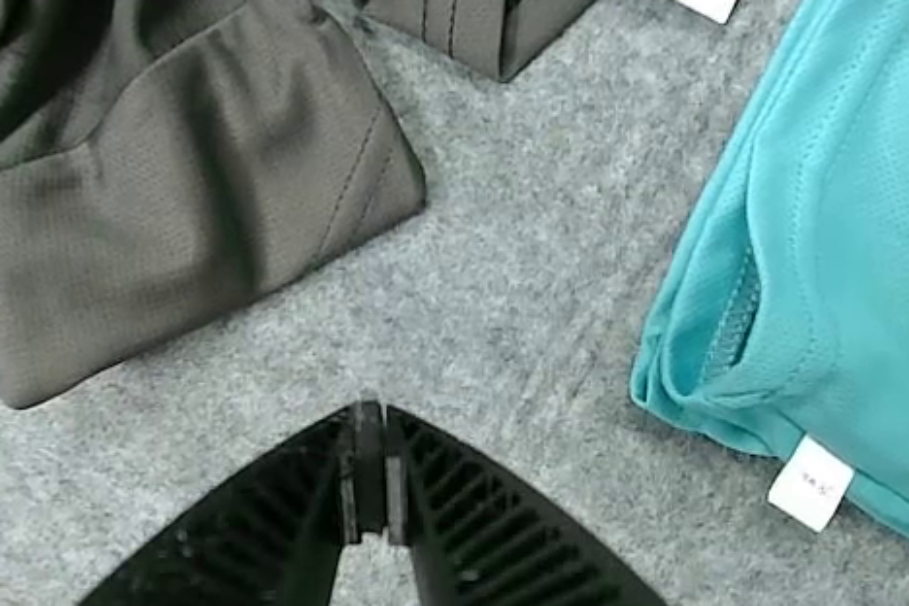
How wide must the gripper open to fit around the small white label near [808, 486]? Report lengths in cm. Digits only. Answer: 1.3
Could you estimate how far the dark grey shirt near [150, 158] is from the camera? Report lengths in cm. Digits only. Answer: 18.0
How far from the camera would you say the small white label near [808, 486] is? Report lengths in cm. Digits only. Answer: 19.0
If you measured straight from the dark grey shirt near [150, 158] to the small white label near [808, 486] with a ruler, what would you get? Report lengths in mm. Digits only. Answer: 155
